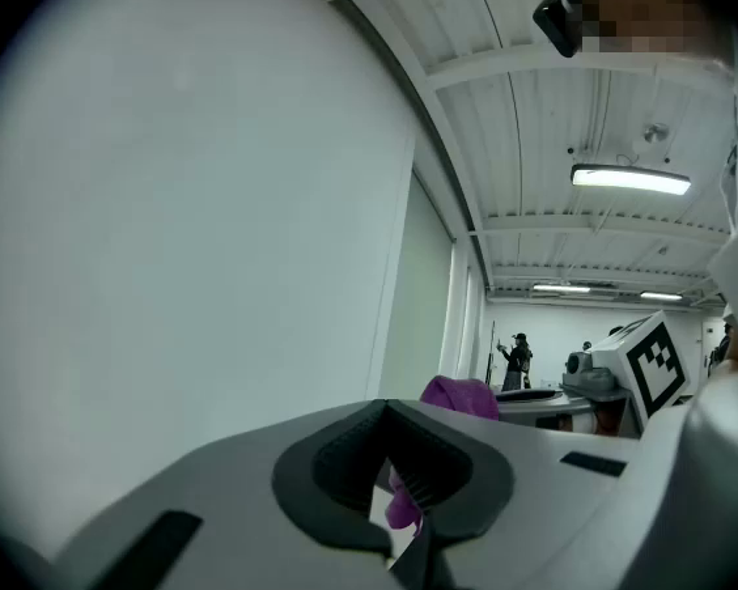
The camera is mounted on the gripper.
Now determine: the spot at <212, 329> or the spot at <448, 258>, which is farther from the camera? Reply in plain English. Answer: When the spot at <212, 329> and the spot at <448, 258> are compared by camera distance, the farther is the spot at <448, 258>.
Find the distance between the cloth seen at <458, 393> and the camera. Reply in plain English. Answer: From the lens, the cloth seen at <458, 393> is about 12 centimetres away.
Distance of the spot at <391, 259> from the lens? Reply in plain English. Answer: The scene depth at the spot at <391, 259> is 89 centimetres.
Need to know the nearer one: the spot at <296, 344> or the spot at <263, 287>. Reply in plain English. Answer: Looking at the spot at <296, 344> and the spot at <263, 287>, what sits nearer the lens is the spot at <263, 287>.
